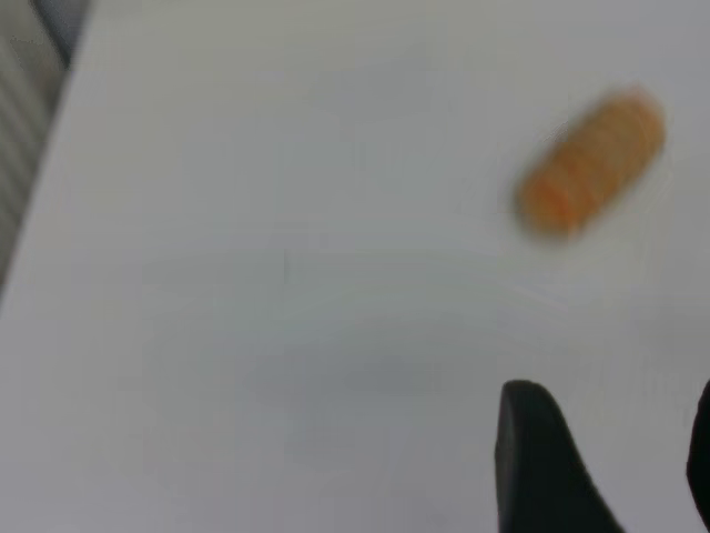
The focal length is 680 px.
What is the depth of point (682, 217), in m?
0.53
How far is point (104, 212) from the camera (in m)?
0.55
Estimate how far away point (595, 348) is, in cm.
47.6
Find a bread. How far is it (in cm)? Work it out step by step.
Location: (592, 162)
Opposite edges: (564, 135), (620, 194)
Apparent size = sqrt((620 - 564)**2 + (194 - 135)**2) = 81 px
Real size ~ 6.3 cm
Distance = focal length * real size / apparent size = 680 * 6.3 / 81 = 52.9 cm
